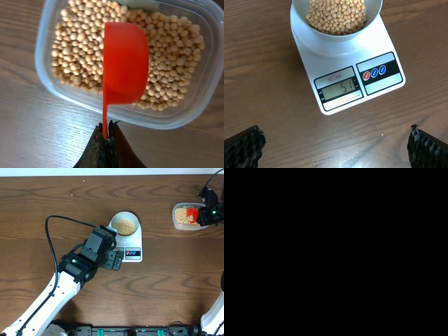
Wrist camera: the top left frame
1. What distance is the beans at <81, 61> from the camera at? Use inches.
About 6.0 in from the camera.
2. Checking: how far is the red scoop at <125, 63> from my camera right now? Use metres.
Depth: 0.096 m.
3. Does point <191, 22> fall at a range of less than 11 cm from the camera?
no
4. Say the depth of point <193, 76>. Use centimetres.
Somewhere near 14.7 cm.
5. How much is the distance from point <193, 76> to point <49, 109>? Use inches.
Just about 7.7 in.
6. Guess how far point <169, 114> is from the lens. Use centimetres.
Estimated at 14.7 cm.
